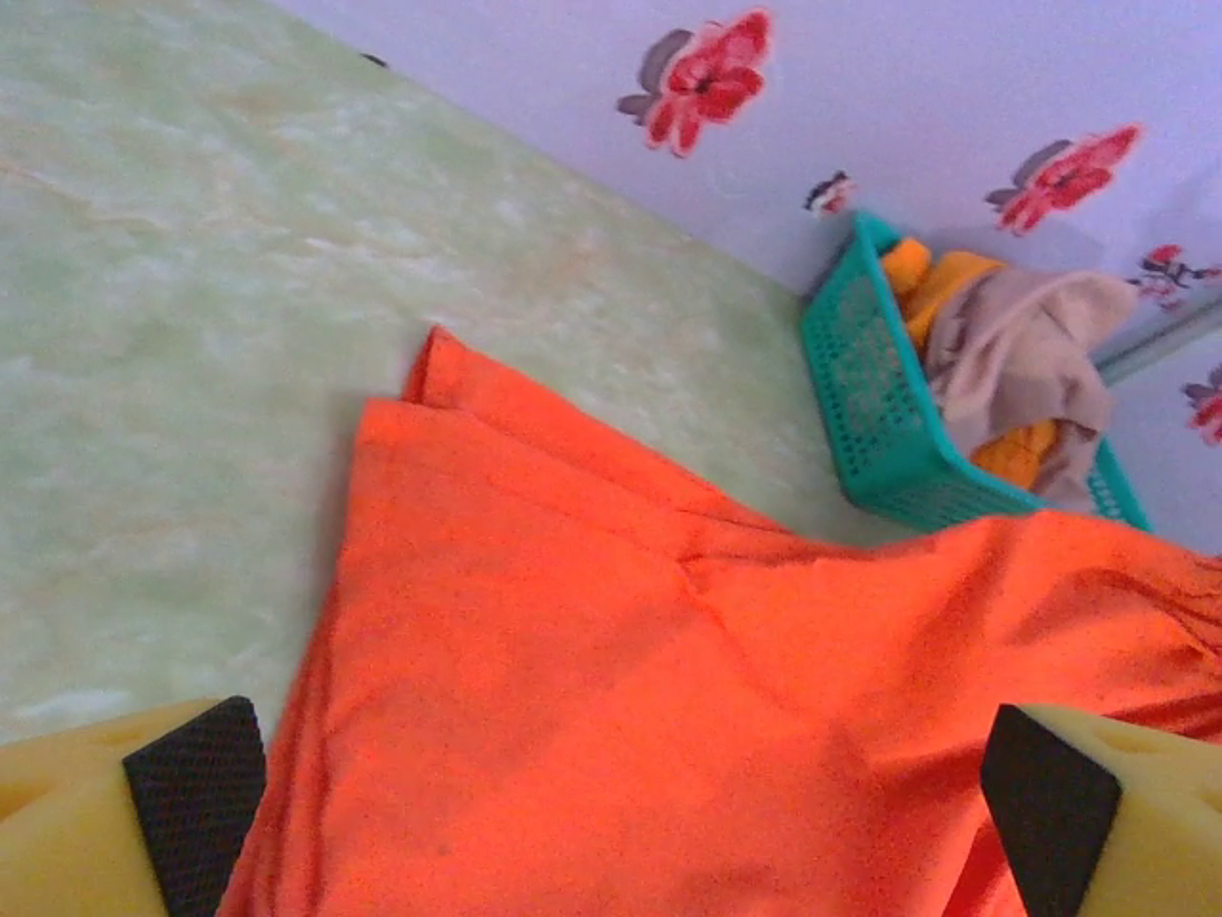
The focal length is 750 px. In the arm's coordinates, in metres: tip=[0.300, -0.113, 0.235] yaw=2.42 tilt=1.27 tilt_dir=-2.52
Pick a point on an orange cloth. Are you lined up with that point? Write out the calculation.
Orange cloth: at (587, 692)
Spot straight below the gripper: (209, 902)
Gap right in the picture ≈ 0.126 m
Gap up in the picture ≈ 0.094 m
Picture right, in the arm's axes = (cos(yaw), sin(yaw)) = (cos(2.42), sin(2.42)) = (-0.751, 0.661)
Picture up, in the arm's axes = (-sin(yaw), cos(yaw)) = (-0.661, -0.751)
Move = gap right × picture right + gap up × picture up = 0.126 × (-0.751, 0.661) + 0.094 × (-0.661, -0.751) = (-0.157, 0.013) m
Target = tip + move = (0.300, -0.113) + (-0.157, 0.013) = (0.143, -0.100) m
Distance to move = √((-0.157)² + 0.013²) = 0.158 m
Lined up (within 0.02 m)? 0.158 ≥ 0.02, so no
